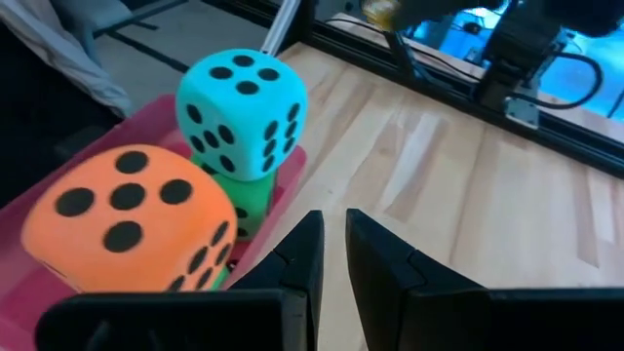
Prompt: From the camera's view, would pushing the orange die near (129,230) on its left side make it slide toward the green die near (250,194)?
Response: Yes.

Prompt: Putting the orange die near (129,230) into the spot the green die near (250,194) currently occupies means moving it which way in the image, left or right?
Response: Right.

